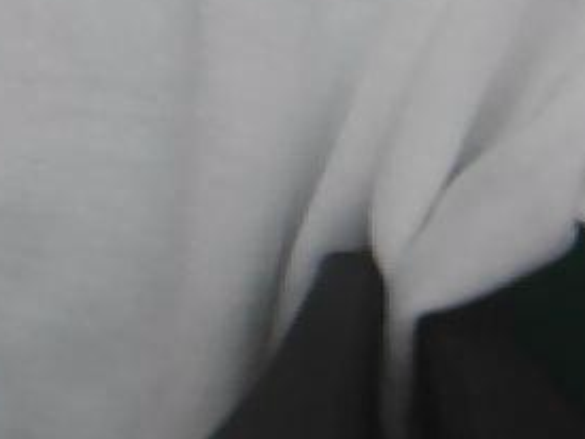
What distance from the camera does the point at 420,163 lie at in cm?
11.7

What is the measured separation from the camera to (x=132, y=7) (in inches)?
4.84

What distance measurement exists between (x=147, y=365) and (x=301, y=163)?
3.1 cm

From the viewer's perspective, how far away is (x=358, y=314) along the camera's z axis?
10.4 centimetres

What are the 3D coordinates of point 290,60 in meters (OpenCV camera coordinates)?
(0.000, -0.018, 0.119)

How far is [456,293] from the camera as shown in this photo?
0.353 ft

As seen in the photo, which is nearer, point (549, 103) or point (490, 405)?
point (490, 405)

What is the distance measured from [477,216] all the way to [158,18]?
43 mm

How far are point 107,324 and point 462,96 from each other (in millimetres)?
51

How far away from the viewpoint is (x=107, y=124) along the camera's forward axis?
126mm

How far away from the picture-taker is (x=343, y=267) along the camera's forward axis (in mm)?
116

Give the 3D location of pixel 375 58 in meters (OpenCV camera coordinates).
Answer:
(0.009, -0.018, 0.118)

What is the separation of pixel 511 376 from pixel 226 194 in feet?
0.144

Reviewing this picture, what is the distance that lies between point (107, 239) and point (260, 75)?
2.7 cm

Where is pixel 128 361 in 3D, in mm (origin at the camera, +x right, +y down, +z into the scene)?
(-19, 16, 132)

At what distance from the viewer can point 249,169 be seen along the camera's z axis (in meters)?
0.122

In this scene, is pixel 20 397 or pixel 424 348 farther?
pixel 20 397

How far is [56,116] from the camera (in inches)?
5.02

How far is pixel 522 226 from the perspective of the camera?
0.372 ft
